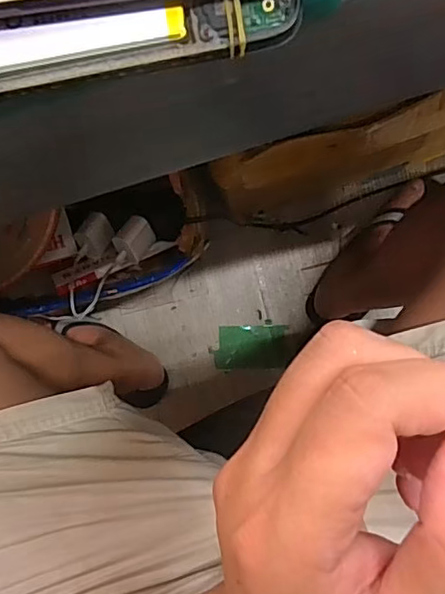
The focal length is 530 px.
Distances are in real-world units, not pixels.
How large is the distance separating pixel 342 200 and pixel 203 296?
0.877ft

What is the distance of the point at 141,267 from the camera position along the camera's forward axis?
0.70m

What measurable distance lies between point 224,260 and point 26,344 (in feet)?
1.32

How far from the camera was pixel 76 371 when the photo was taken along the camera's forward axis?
0.63 m

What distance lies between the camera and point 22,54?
0.443ft

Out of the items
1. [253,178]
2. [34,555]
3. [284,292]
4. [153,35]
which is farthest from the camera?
[284,292]

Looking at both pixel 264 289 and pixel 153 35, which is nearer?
pixel 153 35

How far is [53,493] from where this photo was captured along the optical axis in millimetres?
385

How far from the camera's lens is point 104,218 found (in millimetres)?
685

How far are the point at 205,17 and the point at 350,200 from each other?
77.7cm

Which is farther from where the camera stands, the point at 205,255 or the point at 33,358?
the point at 205,255

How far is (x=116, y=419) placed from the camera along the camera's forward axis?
1.434ft

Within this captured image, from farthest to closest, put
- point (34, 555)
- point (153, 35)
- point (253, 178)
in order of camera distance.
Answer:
point (253, 178)
point (34, 555)
point (153, 35)

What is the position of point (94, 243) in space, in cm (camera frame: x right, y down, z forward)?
(-16.4, -6.6, 67.8)

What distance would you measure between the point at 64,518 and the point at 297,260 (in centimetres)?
59.6

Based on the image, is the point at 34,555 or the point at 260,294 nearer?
the point at 34,555

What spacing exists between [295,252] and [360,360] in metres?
0.75

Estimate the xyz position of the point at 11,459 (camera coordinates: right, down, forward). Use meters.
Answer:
(-0.160, 0.124, 0.387)

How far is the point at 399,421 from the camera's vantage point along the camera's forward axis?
129 millimetres

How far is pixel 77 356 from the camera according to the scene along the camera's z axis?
0.65m

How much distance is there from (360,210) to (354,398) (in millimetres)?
777

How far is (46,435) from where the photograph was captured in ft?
1.33

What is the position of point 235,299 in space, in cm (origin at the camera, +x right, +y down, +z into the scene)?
(2.1, 0.8, 88.4)
